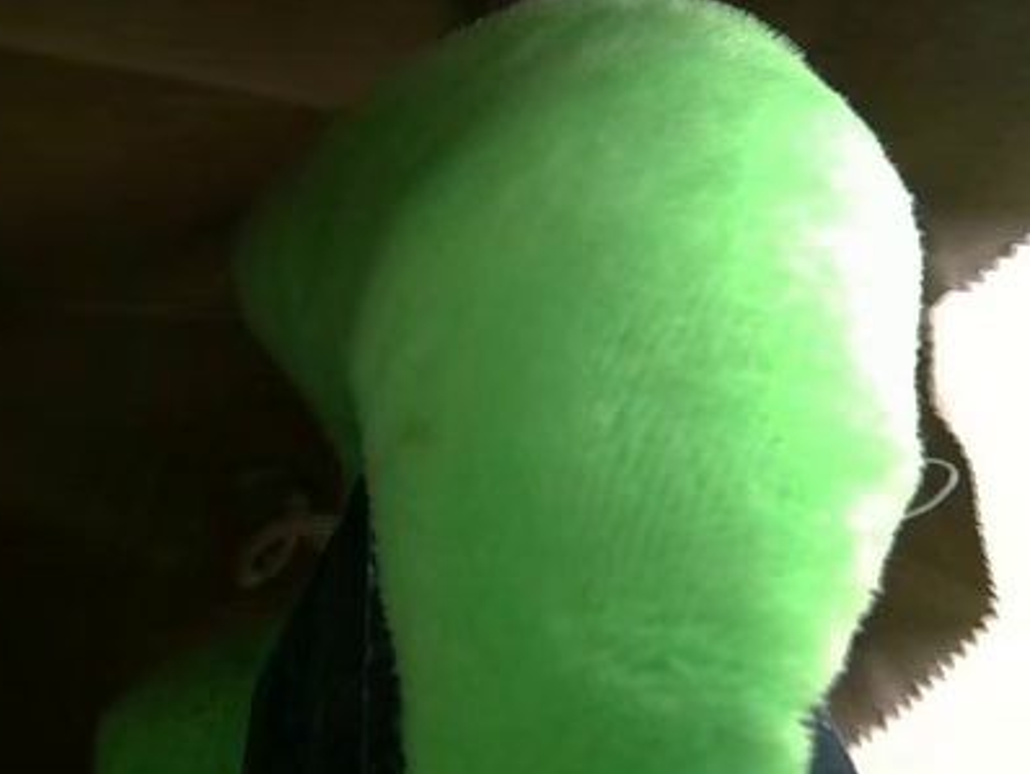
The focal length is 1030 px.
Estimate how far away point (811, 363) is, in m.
0.06
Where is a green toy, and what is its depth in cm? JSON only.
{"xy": [622, 503], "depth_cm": 5.9}
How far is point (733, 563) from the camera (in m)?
0.06
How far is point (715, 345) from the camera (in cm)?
6.0
